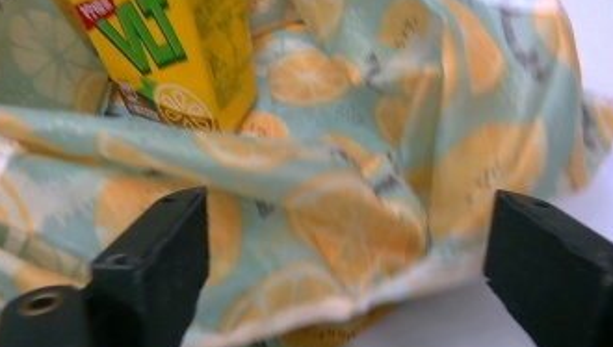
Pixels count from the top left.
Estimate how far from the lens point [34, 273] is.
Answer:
About 11.6 cm
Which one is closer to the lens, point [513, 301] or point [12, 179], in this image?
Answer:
Point [513, 301]
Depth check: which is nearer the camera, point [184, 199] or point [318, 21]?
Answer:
Point [184, 199]
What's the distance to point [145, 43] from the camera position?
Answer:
About 17.5 cm
